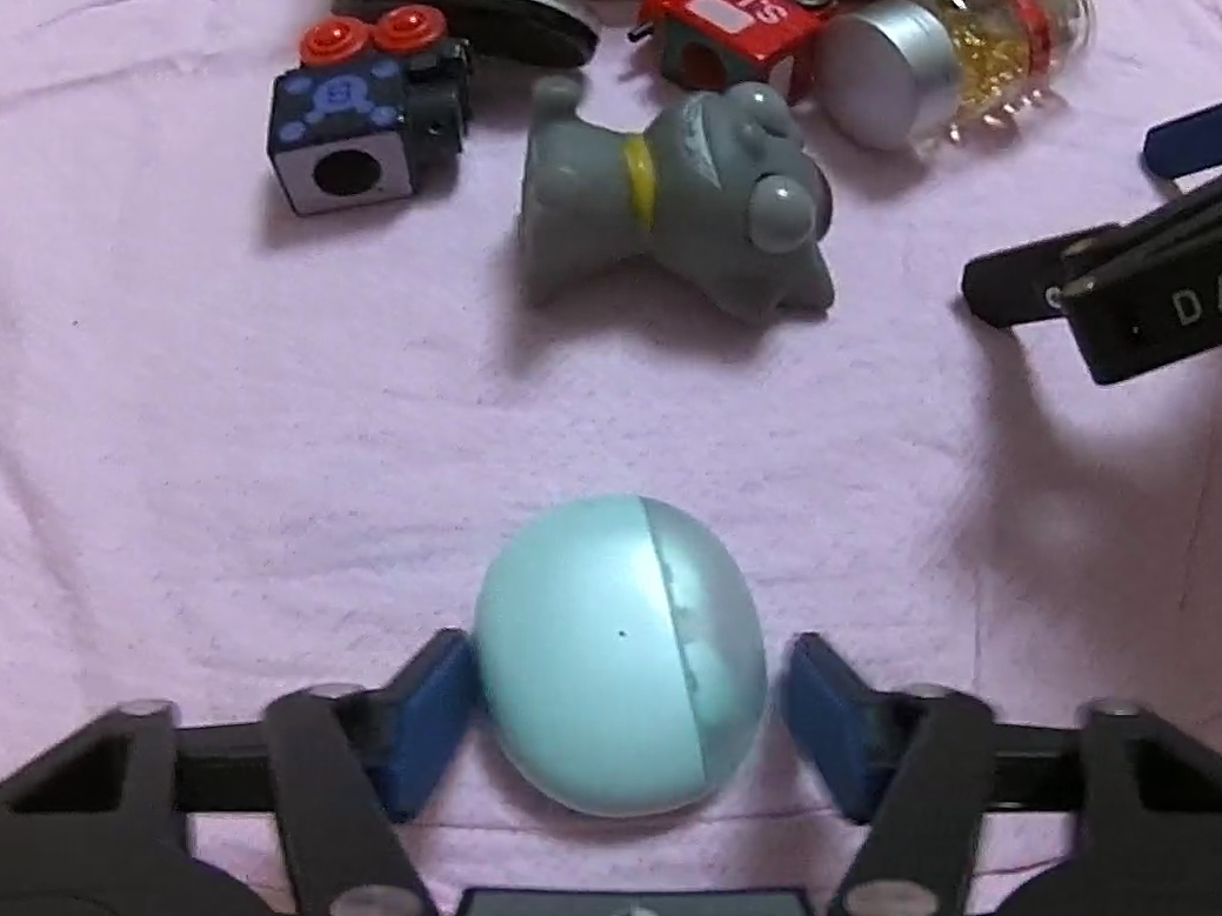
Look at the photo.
Input: If someone denied that the red toy near 739,24 is farther from the camera than the pale blue egg-shaped capsule near 623,653, would they be right or wrong?
Output: Wrong
Input: To bring the camera into contact with one of the red toy near 739,24 or the pale blue egg-shaped capsule near 623,653, which needs more travel?
Output: The red toy
Input: If the image were rotated 180 degrees, which side would the dark blue cube toy near 362,118 be on, right or left?
Output: Right
Input: Would moving the grey spiky toy near 680,200 leftward in the camera view bring it horizontally closer to the dark blue cube toy near 362,118?
Output: Yes
